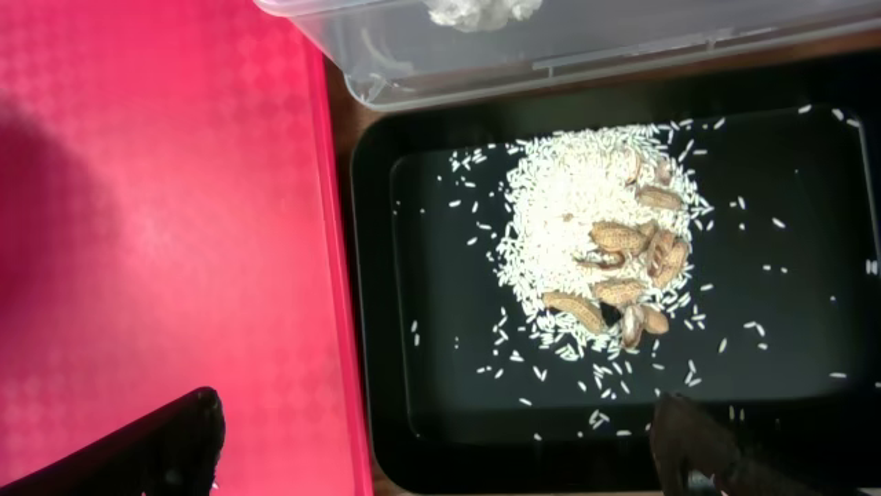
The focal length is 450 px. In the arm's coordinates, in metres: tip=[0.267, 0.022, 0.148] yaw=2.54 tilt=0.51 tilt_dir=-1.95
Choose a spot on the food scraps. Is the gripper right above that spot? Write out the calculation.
Food scraps: at (606, 255)
Going straight down, the gripper lands at: (472, 329)
Offset right in the picture ≈ 0.071 m
Offset up in the picture ≈ 0.040 m
Picture right, in the arm's axes = (cos(yaw), sin(yaw)) = (cos(2.54), sin(2.54)) = (-0.824, 0.566)
Picture up, in the arm's axes = (-sin(yaw), cos(yaw)) = (-0.566, -0.824)
Move = offset right * picture right + offset up * picture up = 0.071 * (-0.824, 0.566) + 0.040 * (-0.566, -0.824) = (-0.081, 0.007) m
Goal = tip + move = (0.267, 0.022) + (-0.081, 0.007) = (0.186, 0.029) m
Length of the move = sqrt((-0.081)^2 + 0.007^2) = 0.081 m
Lined up (within 0.02 m)? 0.081 >= 0.02, so no
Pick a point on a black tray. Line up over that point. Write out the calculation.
Black tray: at (428, 360)
Going straight down, the gripper lands at: (472, 329)
Offset right in the picture ≈ -0.024 m
Offset up in the picture ≈ -0.018 m
Picture right, in the arm's axes = (cos(yaw), sin(yaw)) = (cos(2.54), sin(2.54)) = (-0.824, 0.566)
Picture up, in the arm's axes = (-sin(yaw), cos(yaw)) = (-0.566, -0.824)
Move = offset right * picture right + offset up * picture up = -0.024 * (-0.824, 0.566) + (-0.018) * (-0.566, -0.824) = (0.030, 0.001) m
Goal = tip + move = (0.267, 0.022) + (0.030, 0.001) = (0.297, 0.023) m
Length of the move = sqrt(0.030^2 + 0.001^2) = 0.030 m
Lined up to begin with (within 0.02 m)? 0.030 >= 0.02, so no
